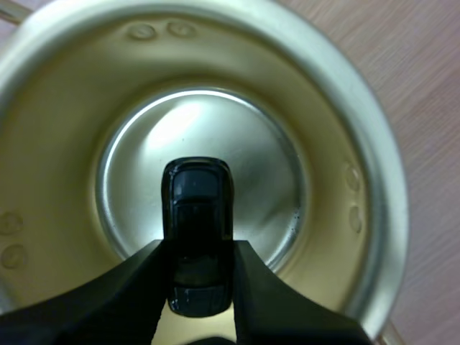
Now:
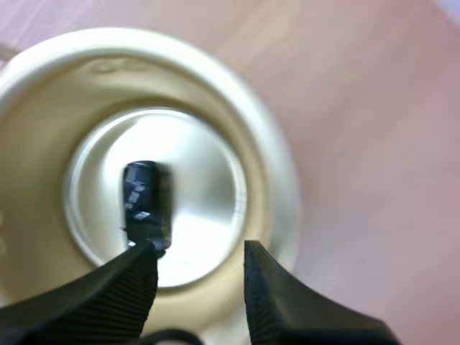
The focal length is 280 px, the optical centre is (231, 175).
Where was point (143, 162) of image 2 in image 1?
[198, 161]
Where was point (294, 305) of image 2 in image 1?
on the gripper
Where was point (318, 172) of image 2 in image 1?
[422, 180]
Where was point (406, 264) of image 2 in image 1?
out of view
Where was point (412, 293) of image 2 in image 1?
out of view
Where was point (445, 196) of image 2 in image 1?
out of view
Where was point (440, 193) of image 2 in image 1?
out of view
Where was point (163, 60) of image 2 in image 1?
[251, 24]
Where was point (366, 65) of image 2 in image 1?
out of view
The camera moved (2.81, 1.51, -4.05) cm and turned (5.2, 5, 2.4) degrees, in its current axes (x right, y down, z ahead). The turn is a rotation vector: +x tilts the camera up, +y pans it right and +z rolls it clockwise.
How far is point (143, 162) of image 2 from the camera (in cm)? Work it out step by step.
Same point in image 1: (198, 161)
Lens distortion: small
With the camera's turn undone = (198, 161) rotated by (-5.2, -5, -2.4) degrees = (173, 188)
Shift in x = 173 - 143 = 30 px
Pixels from centre = 173 - 231 = -58 px
Depth = (focal length × move right - pixels from centre × move ahead) / shift = (280 × 2.81 - (-58) × (-4.05)) / 30 = (786.8 - 234.9) / 30 = 551.9 / 30 = 18.4 cm
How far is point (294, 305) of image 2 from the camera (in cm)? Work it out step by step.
Same point in image 1: it moves with the camera, so can't triangulate
Estimated depth ≈ 6.2 cm
